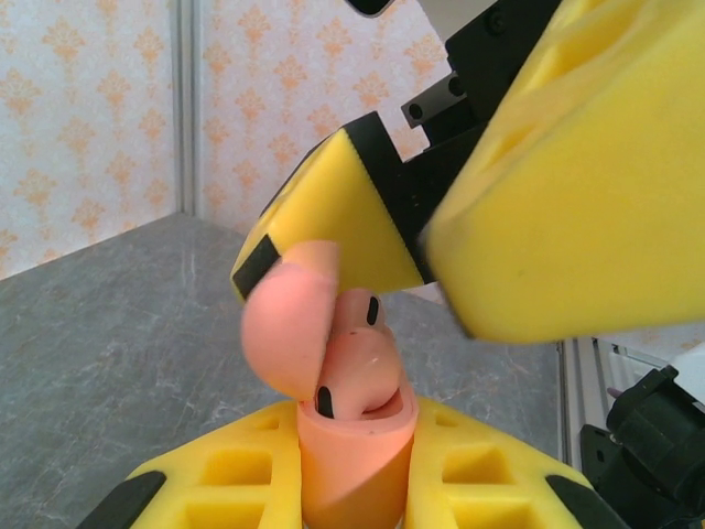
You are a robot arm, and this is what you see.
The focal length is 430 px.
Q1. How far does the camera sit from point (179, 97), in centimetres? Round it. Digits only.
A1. 77

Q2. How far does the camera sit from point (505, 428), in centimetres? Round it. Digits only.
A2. 48

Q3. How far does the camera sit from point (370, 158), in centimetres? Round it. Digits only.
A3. 14

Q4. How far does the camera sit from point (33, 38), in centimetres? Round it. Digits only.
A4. 54

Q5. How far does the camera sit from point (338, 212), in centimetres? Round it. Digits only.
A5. 13

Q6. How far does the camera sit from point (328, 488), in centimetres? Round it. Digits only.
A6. 7

